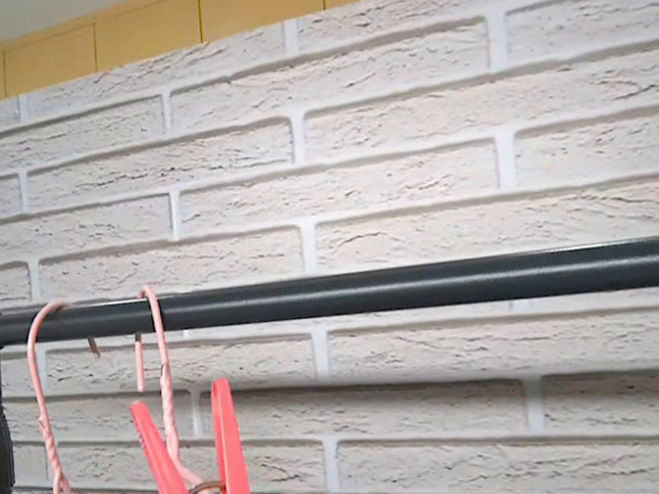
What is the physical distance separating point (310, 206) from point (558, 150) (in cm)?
20.3

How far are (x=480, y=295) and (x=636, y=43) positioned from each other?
1.068ft

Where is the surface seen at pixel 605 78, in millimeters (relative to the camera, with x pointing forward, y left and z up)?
(525, -207, 118)

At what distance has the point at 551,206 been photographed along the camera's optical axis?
1.728ft

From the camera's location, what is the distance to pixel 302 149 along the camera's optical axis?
1.888 feet

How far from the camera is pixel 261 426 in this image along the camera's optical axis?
1.859 feet

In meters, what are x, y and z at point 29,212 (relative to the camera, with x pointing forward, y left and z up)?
(0.657, 0.321, 0.033)

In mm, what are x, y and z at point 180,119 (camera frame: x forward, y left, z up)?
(607, 145, 111)

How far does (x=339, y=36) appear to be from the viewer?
57.6 cm

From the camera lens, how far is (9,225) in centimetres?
66.5

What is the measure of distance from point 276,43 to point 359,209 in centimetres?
16.2

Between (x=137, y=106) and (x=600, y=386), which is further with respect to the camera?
(x=137, y=106)

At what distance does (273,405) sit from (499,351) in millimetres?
198

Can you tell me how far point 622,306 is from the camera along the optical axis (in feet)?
1.680

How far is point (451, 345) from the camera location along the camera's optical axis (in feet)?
1.763

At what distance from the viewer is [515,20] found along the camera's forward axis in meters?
0.543

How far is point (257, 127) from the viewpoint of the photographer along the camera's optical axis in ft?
1.928

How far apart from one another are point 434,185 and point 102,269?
0.325 meters

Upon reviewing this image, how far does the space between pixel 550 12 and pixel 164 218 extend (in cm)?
36.7

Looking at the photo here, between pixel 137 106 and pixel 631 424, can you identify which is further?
pixel 137 106

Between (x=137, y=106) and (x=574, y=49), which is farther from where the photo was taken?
(x=137, y=106)
